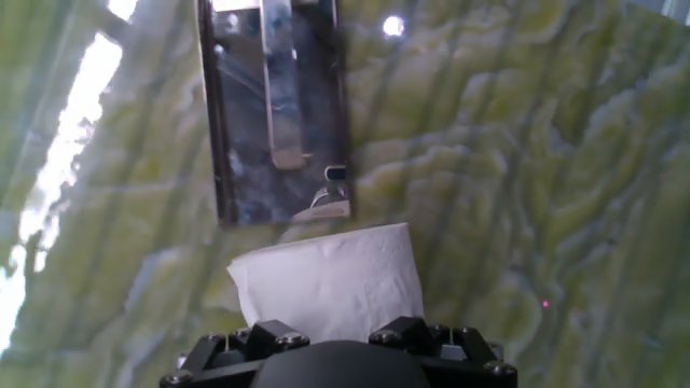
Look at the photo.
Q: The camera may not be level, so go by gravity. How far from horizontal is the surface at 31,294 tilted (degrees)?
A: 0 degrees
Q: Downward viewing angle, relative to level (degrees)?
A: 85 degrees
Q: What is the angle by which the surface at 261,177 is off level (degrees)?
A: 2 degrees
